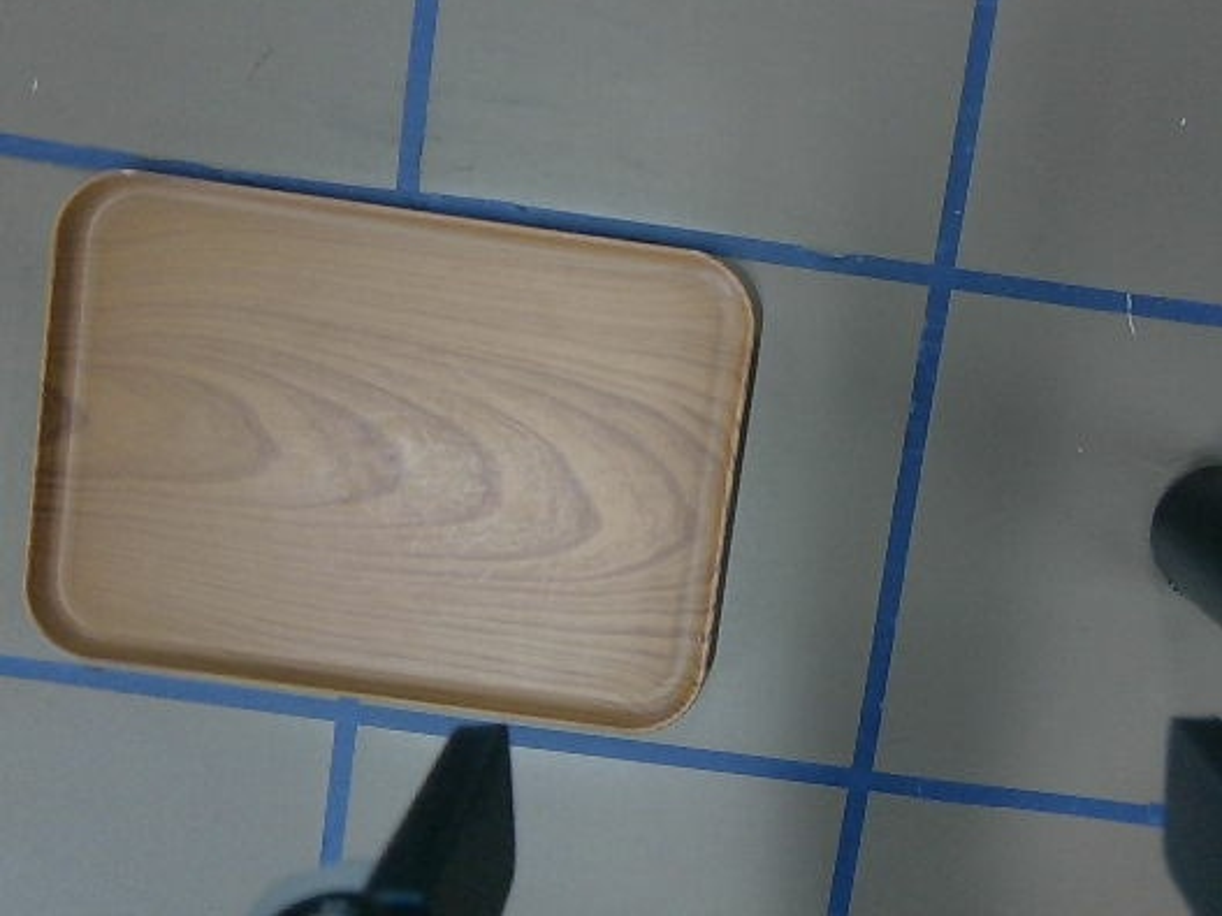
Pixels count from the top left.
Q1. I'm about to grab the tray. How wide is it, in mm?
A1. 314 mm.

Q2. Depth estimate for the tray, please. I need it in mm.
A2. 489 mm.

